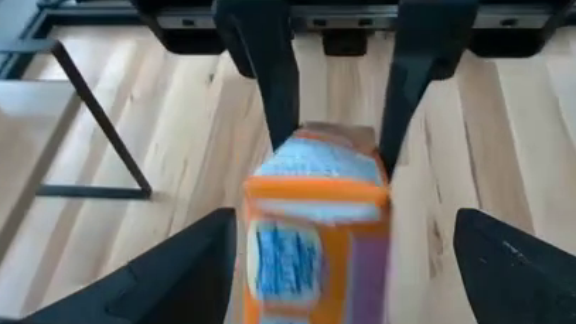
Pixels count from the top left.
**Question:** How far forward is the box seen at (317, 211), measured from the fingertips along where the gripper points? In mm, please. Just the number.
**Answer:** 5

